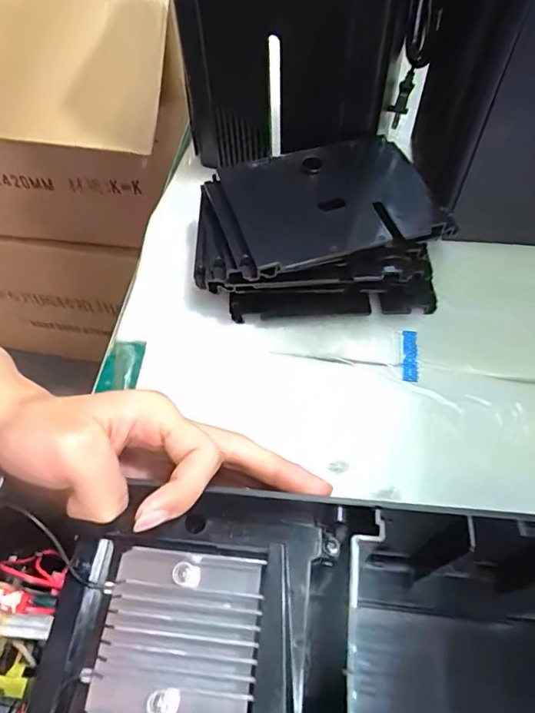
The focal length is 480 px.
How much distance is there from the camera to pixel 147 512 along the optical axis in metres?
0.191

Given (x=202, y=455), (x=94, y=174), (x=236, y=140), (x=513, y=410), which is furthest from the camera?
(x=94, y=174)

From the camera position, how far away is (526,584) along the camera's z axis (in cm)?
29.2

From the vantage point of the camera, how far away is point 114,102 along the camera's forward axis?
1.732 feet

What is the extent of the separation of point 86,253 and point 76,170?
0.177 metres

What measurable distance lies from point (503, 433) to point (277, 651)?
260mm

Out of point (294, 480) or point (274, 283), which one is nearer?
point (294, 480)

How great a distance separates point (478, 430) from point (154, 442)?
269mm

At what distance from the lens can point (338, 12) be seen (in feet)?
1.147

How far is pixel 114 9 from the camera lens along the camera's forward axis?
0.542 metres

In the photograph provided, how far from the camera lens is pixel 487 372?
1.292ft

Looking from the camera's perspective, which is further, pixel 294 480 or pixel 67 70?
pixel 67 70

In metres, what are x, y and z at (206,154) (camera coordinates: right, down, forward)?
(-0.068, -0.226, 0.535)

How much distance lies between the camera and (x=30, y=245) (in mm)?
922

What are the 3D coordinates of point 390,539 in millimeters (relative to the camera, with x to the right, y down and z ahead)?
(77, 115, 301)

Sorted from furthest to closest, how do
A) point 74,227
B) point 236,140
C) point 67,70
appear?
point 74,227, point 67,70, point 236,140

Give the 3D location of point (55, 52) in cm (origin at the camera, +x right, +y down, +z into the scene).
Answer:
(-24.6, -35.4, 55.7)

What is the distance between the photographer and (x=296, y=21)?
0.411 meters

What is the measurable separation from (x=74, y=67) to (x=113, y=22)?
0.217 feet

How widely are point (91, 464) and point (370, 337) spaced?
0.278 metres

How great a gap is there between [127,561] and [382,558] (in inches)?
6.36

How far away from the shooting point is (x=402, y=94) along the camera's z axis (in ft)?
1.688
